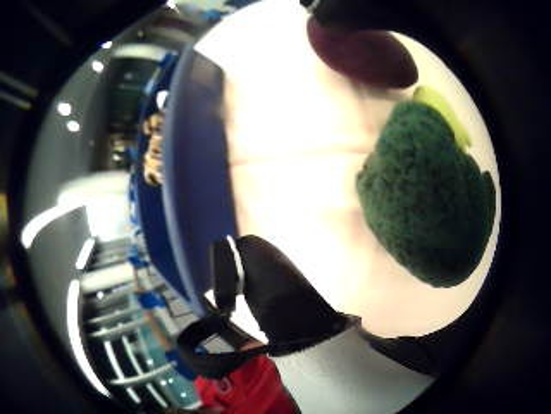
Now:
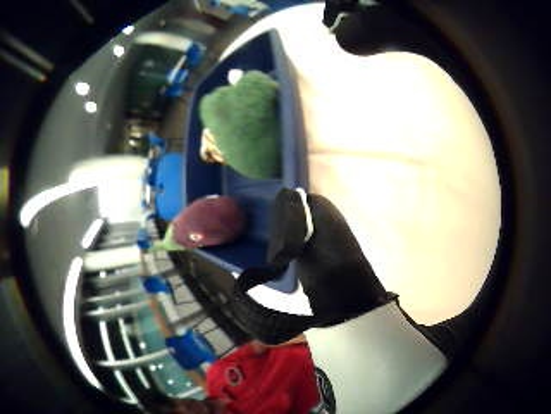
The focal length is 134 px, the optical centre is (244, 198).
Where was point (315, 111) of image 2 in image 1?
[237, 118]
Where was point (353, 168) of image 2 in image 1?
[276, 177]
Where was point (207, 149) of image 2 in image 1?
[149, 172]
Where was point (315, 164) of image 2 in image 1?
[238, 178]
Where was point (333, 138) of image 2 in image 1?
[252, 146]
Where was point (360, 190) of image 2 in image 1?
[286, 203]
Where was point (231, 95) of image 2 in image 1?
moved
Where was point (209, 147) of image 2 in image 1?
[149, 171]
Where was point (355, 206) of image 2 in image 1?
[282, 221]
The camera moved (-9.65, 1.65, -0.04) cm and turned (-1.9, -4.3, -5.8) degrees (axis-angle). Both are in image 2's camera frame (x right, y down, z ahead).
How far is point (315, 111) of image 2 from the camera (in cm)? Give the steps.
Match in image 1: (237, 118)
Lens distortion: too large to triangulate
Estimated depth ≈ 16.8 cm
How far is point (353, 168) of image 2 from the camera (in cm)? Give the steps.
Match in image 1: (276, 177)
Lens distortion: too large to triangulate
Estimated depth ≈ 14.4 cm
